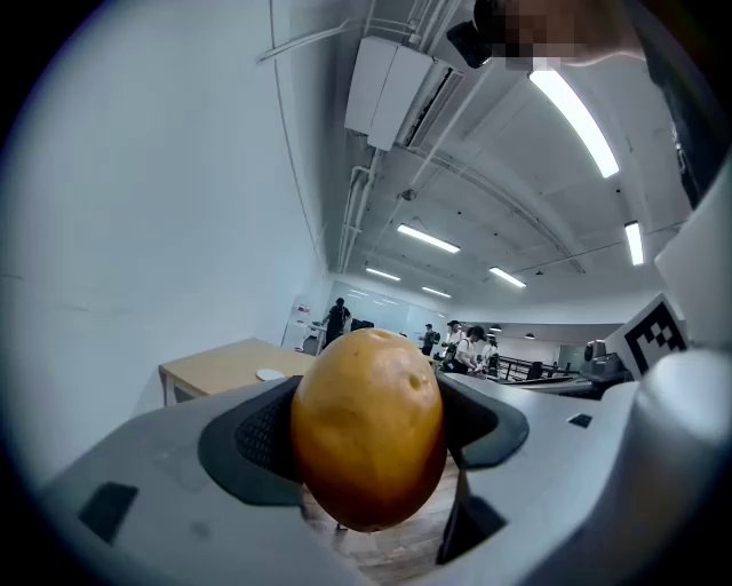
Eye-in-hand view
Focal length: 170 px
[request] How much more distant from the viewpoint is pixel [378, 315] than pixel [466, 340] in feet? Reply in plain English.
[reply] Looks like 10.5 ft.
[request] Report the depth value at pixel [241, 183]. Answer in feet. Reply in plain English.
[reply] The depth is 2.1 ft.
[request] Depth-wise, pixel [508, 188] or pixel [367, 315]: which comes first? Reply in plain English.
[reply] Pixel [508, 188], I think.
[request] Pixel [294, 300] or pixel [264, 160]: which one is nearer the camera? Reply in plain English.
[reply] That would be pixel [264, 160].
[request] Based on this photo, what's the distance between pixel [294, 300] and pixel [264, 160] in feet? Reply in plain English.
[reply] Somewhere around 6.5 ft.
